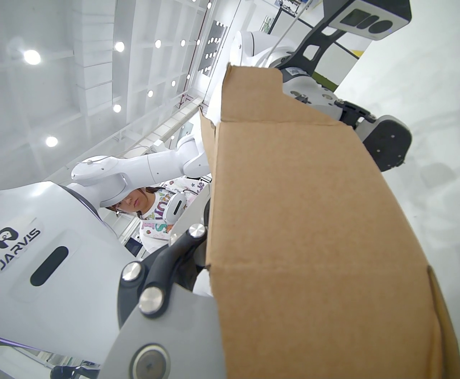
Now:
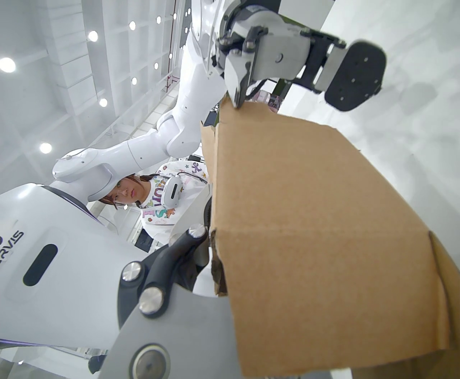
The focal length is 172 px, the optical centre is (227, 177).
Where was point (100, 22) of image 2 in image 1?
[128, 35]
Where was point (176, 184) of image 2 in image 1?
[180, 201]
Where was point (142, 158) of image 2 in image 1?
[158, 173]
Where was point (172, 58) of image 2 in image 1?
[190, 79]
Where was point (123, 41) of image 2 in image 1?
[147, 56]
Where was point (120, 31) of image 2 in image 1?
[146, 47]
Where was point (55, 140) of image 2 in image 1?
[62, 136]
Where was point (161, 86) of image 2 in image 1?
[174, 102]
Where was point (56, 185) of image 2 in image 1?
[73, 187]
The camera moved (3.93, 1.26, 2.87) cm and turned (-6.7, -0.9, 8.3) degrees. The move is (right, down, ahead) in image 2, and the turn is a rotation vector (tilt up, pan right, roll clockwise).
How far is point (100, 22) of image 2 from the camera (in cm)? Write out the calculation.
In image 1: (128, 35)
Lens distortion: too large to triangulate
Estimated depth ≈ 311.8 cm
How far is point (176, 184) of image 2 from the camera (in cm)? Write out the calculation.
In image 1: (180, 201)
Lens distortion: small
With the camera's turn undone = (180, 201) rotated by (6.7, 0.9, -8.3) degrees = (186, 187)
Disparity in x = 186 - 176 = 10 px
Pixels from centre = 186 - 227 = -41 px
Depth = (focal length * move right - pixels from centre * move ahead) / disparity = (172 * 3.93 - (-41) * 2.87) / 10 = (675.96 - (-117.67)) / 10 = 793.63 / 10 = 79.4 cm
